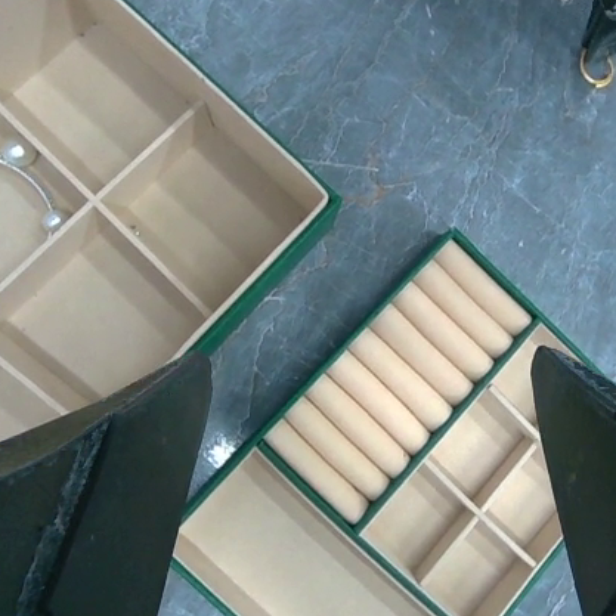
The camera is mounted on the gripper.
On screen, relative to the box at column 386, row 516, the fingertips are higher.
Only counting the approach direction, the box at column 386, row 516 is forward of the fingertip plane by 2.1 cm.
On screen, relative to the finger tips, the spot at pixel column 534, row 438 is lower.
